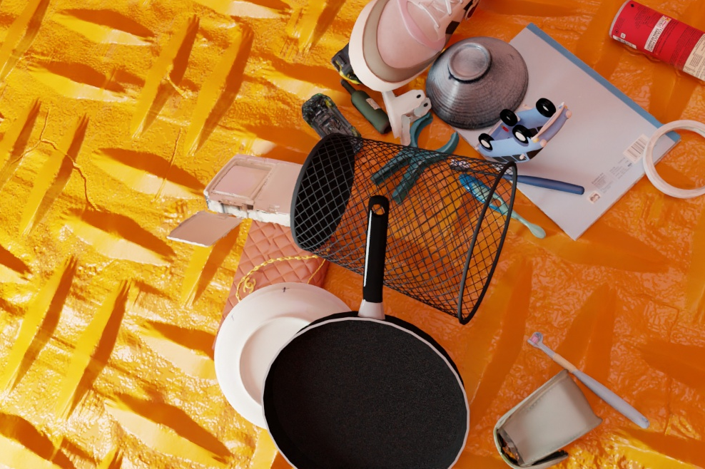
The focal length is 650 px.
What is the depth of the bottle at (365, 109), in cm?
88.8
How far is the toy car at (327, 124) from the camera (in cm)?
88.4
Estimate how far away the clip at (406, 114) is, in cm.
86.0
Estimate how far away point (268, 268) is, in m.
0.79
